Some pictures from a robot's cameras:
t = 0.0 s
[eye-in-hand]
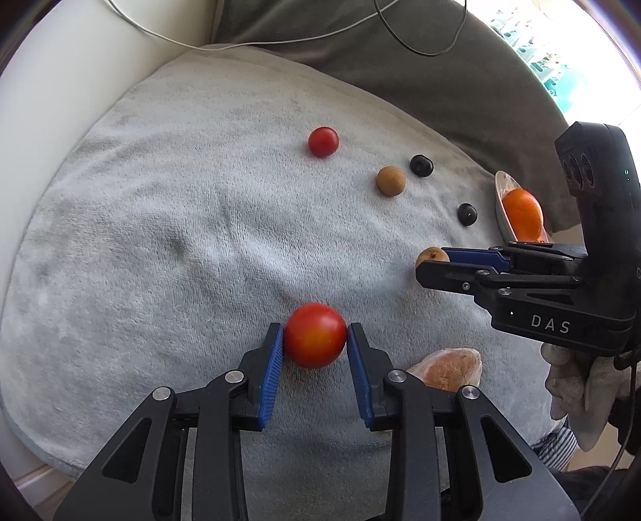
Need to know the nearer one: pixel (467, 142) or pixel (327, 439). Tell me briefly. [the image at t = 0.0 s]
Closer: pixel (327, 439)

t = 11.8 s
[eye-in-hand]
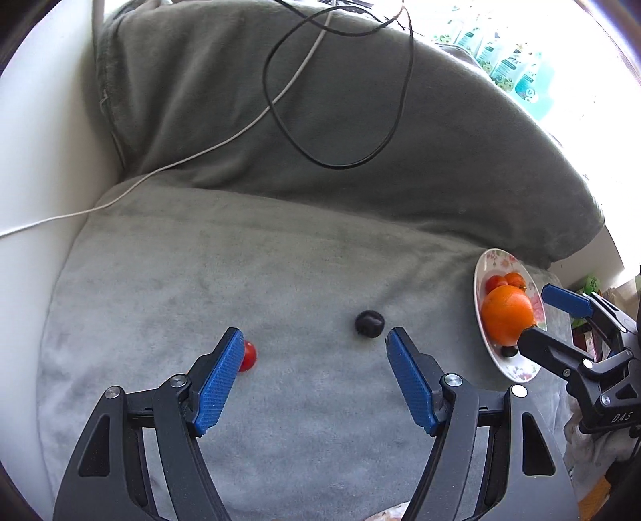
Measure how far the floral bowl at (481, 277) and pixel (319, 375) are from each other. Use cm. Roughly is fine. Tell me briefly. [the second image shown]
Roughly 22 centimetres in a straight line.

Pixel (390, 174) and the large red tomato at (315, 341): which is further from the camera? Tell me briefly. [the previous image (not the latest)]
The more distant is pixel (390, 174).

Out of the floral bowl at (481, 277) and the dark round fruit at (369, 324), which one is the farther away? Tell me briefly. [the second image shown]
The floral bowl is farther.

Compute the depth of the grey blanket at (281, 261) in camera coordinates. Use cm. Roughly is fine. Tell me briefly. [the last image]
22 centimetres.

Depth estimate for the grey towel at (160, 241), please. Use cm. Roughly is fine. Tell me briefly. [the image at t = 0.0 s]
Around 12 centimetres.

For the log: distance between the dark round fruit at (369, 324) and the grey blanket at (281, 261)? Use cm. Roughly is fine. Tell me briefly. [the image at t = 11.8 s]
10 centimetres or so.

